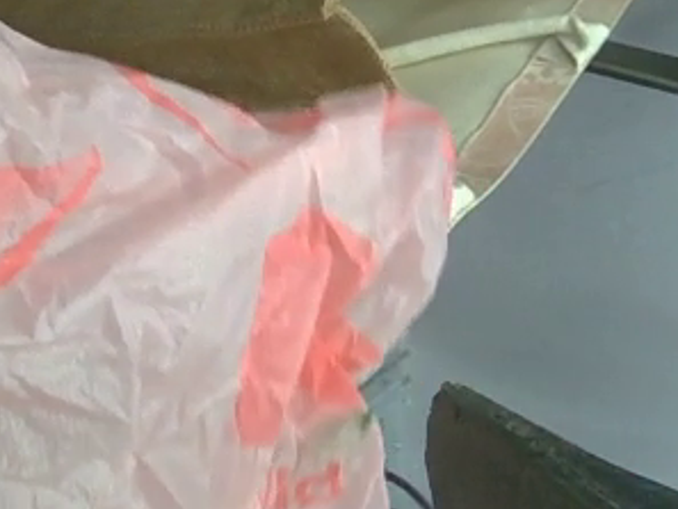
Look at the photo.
proximity winner pixel 464,106 vs pixel 231,21:
pixel 231,21
distance camera to pixel 544,76:
60.8 centimeters
proximity winner pixel 578,204 vs pixel 115,58:
pixel 115,58
